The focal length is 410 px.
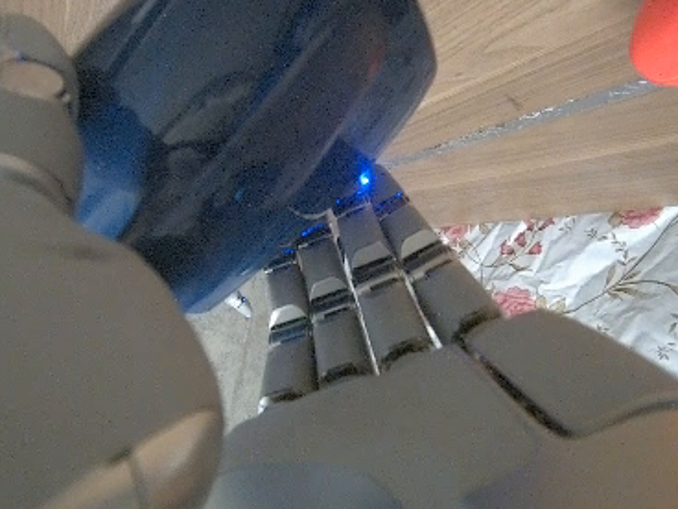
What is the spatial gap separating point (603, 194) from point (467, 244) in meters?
0.256

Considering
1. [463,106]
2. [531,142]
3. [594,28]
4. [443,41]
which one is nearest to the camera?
[594,28]

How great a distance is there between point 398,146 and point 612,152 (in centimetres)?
21.5

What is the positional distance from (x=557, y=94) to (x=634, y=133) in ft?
0.308

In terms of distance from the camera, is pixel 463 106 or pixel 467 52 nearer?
pixel 467 52

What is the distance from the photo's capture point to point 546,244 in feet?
2.076

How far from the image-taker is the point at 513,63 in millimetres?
320

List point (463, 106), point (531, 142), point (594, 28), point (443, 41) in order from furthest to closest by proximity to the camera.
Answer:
point (531, 142), point (463, 106), point (443, 41), point (594, 28)

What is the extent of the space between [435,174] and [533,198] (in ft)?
0.467

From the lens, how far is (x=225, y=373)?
39.47 inches

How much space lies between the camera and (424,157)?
0.509 m

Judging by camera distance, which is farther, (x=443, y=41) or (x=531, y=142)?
(x=531, y=142)

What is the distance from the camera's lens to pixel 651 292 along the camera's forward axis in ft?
1.664

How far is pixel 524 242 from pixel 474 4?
0.460 meters

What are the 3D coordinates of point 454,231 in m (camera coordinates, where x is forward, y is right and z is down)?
(0.783, 0.215, -0.038)

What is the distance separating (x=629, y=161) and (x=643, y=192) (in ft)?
0.306

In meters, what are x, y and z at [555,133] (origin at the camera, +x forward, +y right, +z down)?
(0.405, 0.206, -0.105)

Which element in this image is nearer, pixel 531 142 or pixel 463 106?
pixel 463 106

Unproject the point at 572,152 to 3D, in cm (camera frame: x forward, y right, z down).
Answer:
(43.1, 23.6, -9.4)

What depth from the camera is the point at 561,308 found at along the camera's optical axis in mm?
598

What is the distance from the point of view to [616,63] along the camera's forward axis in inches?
11.86

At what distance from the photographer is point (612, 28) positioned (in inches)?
10.74

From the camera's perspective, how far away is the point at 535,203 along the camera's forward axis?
1.928 ft
